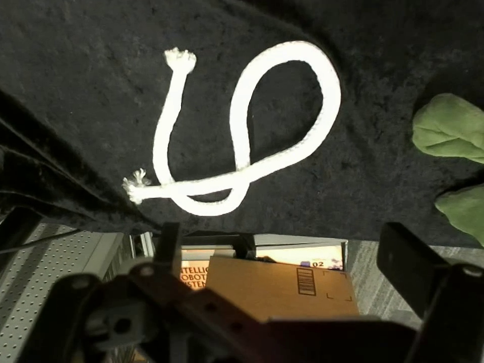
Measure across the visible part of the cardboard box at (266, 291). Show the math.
Actual size ≈ 34.1 cm
Endpoints: (206, 285), (355, 301)
Apparent size = √((355 − 206)² + (301 − 285)²) = 150 px
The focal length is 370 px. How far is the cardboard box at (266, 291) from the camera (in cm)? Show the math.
Depth = focal length × actual size / apparent size = 370 × 34.1 / 150 = 84.1 cm
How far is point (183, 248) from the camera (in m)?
0.944
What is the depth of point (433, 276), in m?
0.122
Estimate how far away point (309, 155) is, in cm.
34.3
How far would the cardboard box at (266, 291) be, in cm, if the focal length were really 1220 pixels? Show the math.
Depth = focal length × actual size / apparent size = 1220 × 34.1 / 150 = 277.3 cm
